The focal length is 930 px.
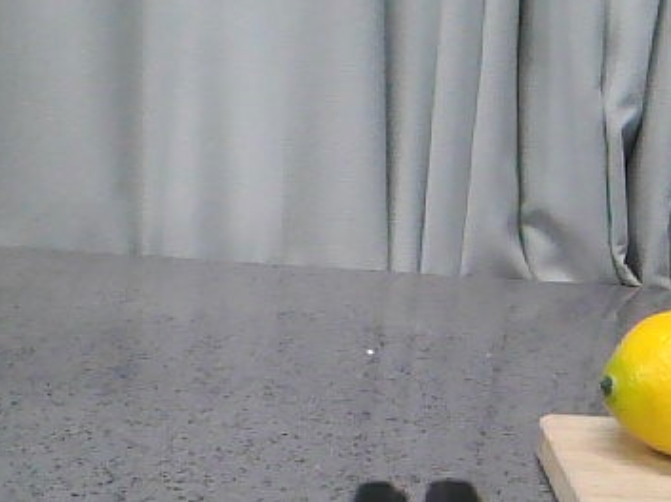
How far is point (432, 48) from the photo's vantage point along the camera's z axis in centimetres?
71.9

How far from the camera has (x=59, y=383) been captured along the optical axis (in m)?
0.49

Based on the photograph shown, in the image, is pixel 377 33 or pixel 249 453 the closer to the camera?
pixel 249 453

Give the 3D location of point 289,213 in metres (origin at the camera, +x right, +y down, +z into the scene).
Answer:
(-0.036, -0.029, 0.747)

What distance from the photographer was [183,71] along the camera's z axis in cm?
74.6

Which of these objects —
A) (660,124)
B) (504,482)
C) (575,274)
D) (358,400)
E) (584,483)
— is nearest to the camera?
(584,483)

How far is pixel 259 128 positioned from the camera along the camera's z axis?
74.0cm

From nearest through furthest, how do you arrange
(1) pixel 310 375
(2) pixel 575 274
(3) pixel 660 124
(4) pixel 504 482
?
(4) pixel 504 482, (1) pixel 310 375, (3) pixel 660 124, (2) pixel 575 274

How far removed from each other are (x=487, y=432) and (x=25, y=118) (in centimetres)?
45.1

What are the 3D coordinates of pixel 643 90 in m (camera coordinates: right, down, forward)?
(0.235, -0.123, 0.703)

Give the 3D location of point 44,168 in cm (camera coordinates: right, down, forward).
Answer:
(-21.9, -6.2, 74.0)

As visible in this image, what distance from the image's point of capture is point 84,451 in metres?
0.42

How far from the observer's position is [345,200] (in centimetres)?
74.4

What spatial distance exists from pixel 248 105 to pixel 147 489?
41.3cm

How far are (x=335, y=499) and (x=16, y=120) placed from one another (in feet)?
1.52

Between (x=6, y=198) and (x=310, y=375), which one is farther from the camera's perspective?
(x=6, y=198)

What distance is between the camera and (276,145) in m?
0.74

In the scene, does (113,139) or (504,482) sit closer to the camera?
(504,482)

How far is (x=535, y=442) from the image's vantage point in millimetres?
443

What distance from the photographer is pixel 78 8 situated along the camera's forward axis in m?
0.71

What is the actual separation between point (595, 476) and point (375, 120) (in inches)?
16.59

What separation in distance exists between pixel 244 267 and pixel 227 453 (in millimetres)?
329

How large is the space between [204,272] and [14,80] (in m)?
0.20
